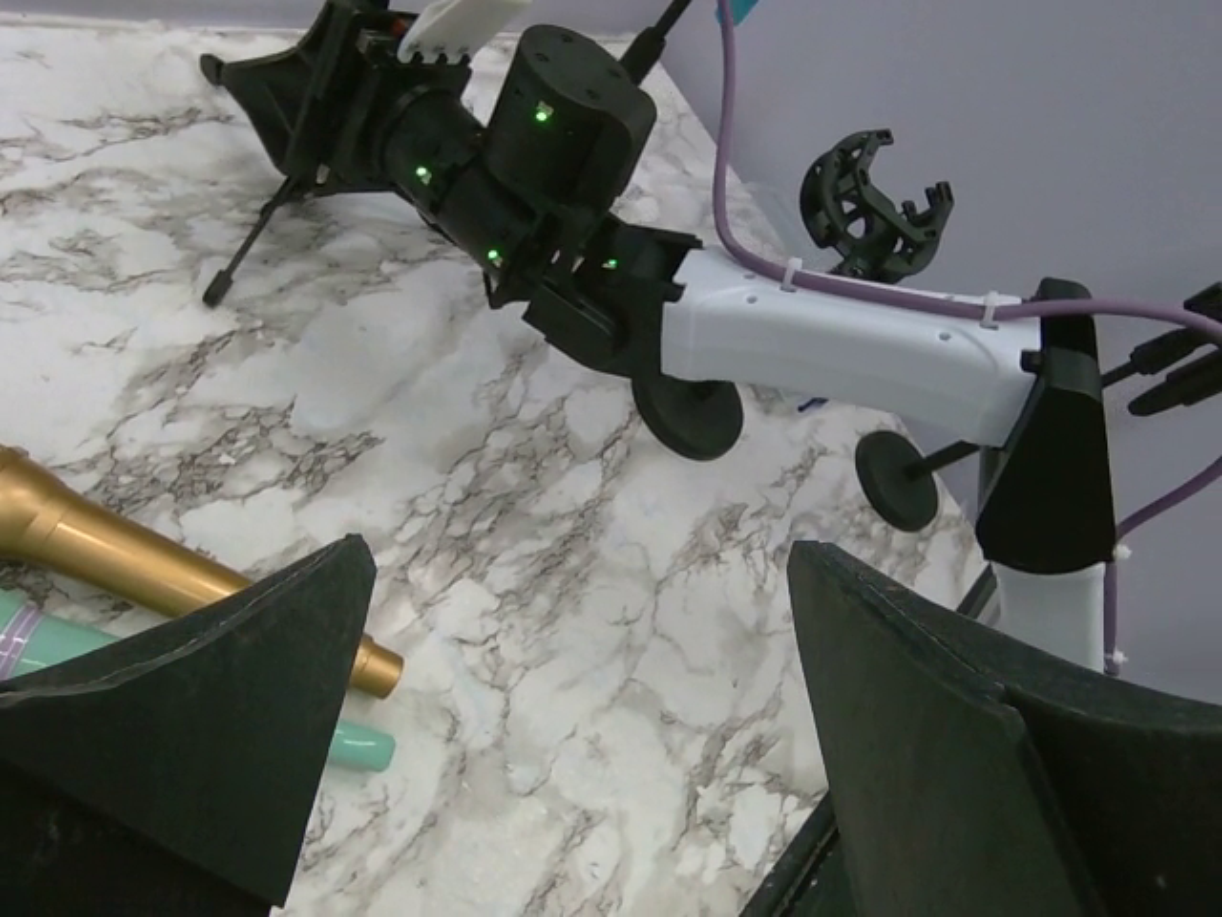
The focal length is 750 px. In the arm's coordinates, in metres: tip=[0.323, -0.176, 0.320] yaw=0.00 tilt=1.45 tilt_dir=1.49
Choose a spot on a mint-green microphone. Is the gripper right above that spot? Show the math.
Mint-green microphone: pixel (35, 640)
Where the gripper would land: (284, 777)
Error right in the image ≈ -0.114 m
Error up in the image ≈ 0.037 m
Image right, in the arm's axes = (cos(yaw), sin(yaw)) = (cos(0.00), sin(0.00)) = (1.000, 0.000)
Image up, in the arm's axes = (-sin(yaw), cos(yaw)) = (0.000, 1.000)
Move = error right × image right + error up × image up = -0.114 × (1.000, 0.000) + 0.037 × (0.000, 1.000) = (-0.114, 0.037) m
Goal = tip + move = (0.323, -0.176) + (-0.114, 0.037) = (0.209, -0.139) m
Distance to move = √((-0.114)² + 0.037²) = 0.120 m
Lined up (within 0.02 m)? 0.120 ≥ 0.02, so no
